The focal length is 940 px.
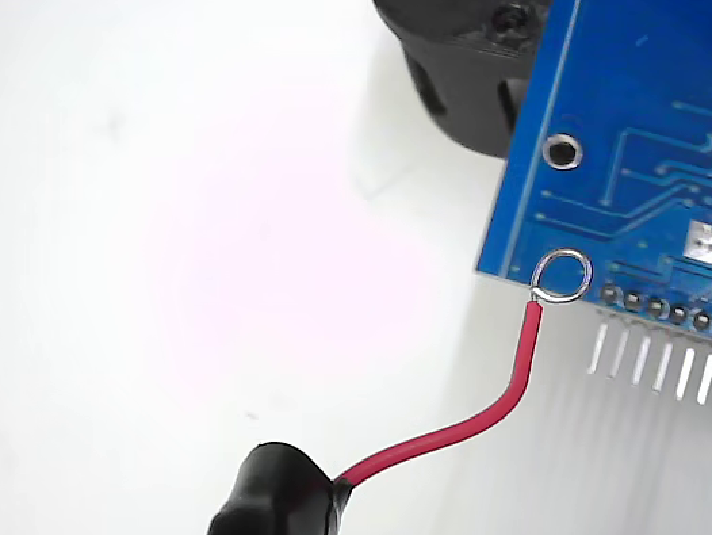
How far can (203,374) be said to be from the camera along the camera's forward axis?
303mm

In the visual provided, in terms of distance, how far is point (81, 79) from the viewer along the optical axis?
35.1cm

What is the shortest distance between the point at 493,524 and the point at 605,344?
64 millimetres

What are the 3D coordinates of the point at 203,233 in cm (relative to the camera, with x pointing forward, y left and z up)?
(31.7, 5.2, 1.2)

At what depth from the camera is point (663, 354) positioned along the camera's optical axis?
26.6 centimetres

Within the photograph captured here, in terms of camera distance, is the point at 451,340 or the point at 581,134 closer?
the point at 581,134

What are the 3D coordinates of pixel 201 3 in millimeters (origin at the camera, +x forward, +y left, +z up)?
(345, 61, 103)

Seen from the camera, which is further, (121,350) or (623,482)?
(121,350)

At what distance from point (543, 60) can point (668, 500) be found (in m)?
0.133

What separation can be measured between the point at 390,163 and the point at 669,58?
117 millimetres

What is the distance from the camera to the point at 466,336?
0.285 meters

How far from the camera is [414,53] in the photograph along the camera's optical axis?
9.64 inches

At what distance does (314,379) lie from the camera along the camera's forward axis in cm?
29.3

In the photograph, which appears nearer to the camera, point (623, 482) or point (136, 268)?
point (623, 482)

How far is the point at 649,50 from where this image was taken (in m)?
0.212

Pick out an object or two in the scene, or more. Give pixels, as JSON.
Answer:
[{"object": "red wire", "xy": [479, 421]}, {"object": "ring terminal", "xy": [563, 275]}]

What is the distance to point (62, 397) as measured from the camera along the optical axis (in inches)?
12.41

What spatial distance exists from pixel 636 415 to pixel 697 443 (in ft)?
0.069
